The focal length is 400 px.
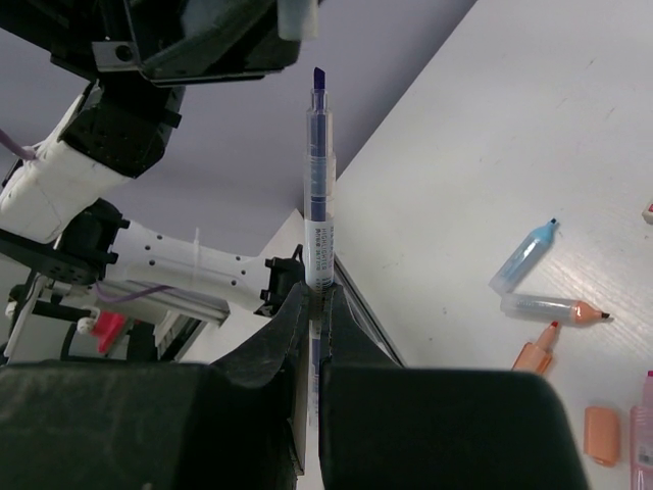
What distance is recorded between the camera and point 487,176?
543 mm

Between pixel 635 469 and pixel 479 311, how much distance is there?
0.198m

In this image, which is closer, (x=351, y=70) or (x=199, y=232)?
(x=351, y=70)

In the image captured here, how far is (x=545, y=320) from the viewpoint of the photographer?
41.3 cm

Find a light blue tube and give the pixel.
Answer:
(525, 255)

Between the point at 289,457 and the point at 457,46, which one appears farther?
the point at 457,46

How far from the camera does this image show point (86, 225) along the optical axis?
442 mm

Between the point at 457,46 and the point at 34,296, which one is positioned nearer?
the point at 457,46

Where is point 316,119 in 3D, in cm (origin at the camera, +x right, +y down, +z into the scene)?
(-0.6, -3.6, 11.9)

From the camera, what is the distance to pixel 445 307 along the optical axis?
1.668 feet

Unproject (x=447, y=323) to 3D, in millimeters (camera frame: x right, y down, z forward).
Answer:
(139, 101, 498)

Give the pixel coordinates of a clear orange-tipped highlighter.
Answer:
(556, 306)

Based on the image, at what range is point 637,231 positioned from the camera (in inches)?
15.18

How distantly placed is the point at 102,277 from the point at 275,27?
0.438 meters

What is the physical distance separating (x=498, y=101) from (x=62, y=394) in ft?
2.119

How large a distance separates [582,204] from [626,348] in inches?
6.24

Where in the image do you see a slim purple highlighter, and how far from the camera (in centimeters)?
[319,204], 13.0 centimeters

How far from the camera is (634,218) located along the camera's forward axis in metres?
0.392

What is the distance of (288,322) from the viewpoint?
0.337 feet

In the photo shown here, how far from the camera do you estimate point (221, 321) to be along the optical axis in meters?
0.904
